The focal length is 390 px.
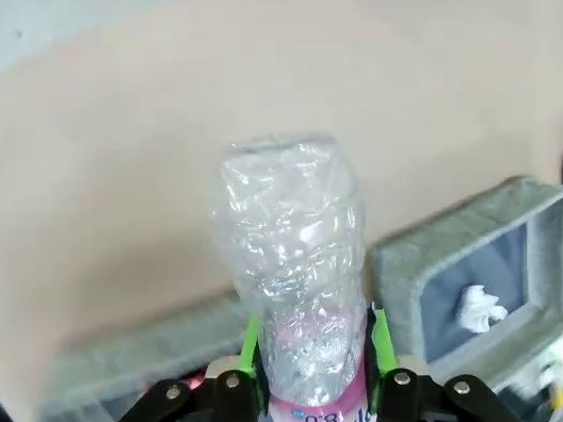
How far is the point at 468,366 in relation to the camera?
0.451 metres

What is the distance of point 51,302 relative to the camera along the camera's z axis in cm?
31.0

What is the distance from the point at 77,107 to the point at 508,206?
1.424 ft

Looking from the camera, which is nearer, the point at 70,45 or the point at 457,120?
the point at 70,45

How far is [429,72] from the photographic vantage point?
37.1 cm

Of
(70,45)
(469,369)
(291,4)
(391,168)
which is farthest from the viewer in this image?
(469,369)

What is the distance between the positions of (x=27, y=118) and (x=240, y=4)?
0.211 metres

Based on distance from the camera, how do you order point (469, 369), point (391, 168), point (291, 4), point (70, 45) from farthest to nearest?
point (469, 369) → point (391, 168) → point (291, 4) → point (70, 45)

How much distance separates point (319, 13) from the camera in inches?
12.98

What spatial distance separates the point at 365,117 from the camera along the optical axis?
0.361 metres

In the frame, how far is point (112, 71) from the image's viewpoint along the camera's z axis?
29.2 centimetres

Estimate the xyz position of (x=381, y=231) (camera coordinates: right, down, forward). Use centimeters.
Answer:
(10.3, 2.1, 39.0)

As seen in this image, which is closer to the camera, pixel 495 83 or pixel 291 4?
pixel 291 4

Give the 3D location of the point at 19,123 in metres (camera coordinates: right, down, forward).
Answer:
(-0.227, -0.079, 0.276)

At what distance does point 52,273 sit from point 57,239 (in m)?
0.033

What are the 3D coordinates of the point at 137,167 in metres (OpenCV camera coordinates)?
(-0.123, -0.038, 0.314)

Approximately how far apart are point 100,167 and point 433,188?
0.333 meters

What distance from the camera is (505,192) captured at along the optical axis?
0.403 m

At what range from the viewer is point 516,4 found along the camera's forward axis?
389 millimetres

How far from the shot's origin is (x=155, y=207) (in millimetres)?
324

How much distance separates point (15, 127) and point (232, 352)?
265 millimetres

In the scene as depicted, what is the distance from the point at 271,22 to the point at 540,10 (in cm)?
39.4
